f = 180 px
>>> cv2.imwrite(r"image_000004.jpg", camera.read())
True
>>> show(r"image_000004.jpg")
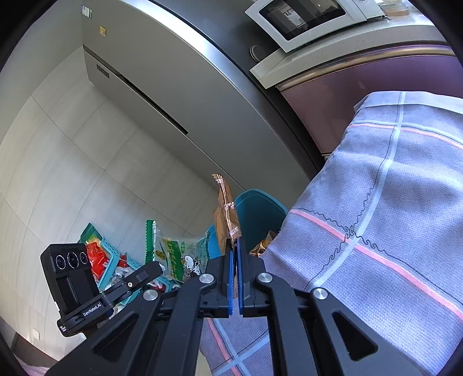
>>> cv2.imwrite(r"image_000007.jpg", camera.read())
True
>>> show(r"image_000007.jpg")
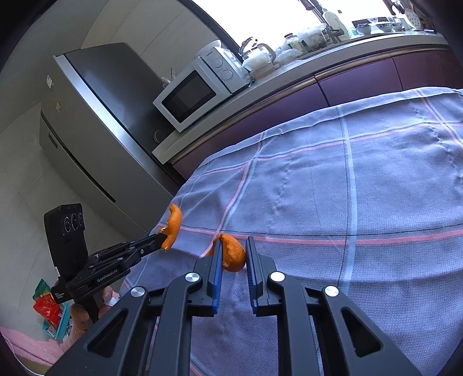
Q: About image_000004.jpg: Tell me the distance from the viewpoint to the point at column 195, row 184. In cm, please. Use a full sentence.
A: The point at column 195, row 184 appears at a camera distance of 142.3 cm.
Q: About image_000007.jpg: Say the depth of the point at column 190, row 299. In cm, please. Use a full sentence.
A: Along the camera's viewing axis, the point at column 190, row 299 is 6.8 cm out.
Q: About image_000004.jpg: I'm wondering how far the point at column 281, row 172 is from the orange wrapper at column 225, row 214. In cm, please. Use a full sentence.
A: The estimated distance from the point at column 281, row 172 to the orange wrapper at column 225, row 214 is 66.3 cm.
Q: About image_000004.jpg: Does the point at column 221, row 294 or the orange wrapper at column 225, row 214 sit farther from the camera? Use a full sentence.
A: In terms of distance to the camera, between the point at column 221, row 294 and the orange wrapper at column 225, row 214 the larger belongs to the orange wrapper at column 225, row 214.
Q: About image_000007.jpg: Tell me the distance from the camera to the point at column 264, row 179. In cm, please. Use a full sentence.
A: Judging by eye, the point at column 264, row 179 is 26.1 cm from the camera.
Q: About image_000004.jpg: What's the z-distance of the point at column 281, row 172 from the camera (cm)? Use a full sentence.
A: The image puts the point at column 281, row 172 at a depth of 73.4 cm.
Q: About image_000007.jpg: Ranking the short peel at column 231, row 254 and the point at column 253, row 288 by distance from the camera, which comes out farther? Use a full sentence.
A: Out of the short peel at column 231, row 254 and the point at column 253, row 288, the one further from the camera is the short peel at column 231, row 254.
